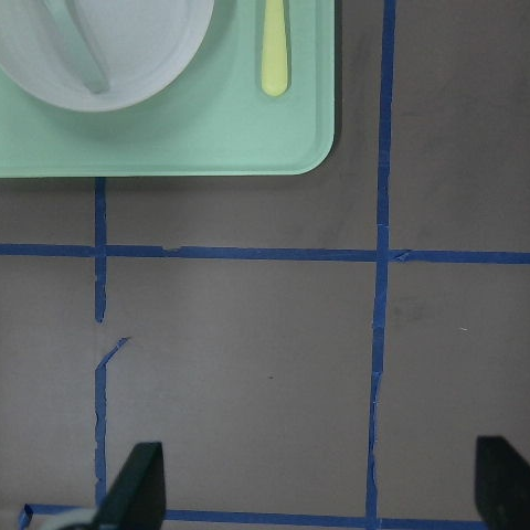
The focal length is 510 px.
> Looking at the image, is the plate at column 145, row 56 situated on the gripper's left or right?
left
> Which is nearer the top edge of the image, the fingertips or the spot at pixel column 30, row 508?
the fingertips
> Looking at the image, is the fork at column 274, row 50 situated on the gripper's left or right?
left
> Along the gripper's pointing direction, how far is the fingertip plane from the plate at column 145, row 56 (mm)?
293 mm
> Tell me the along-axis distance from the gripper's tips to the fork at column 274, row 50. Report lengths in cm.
28.7 cm
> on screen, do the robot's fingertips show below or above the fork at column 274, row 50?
below
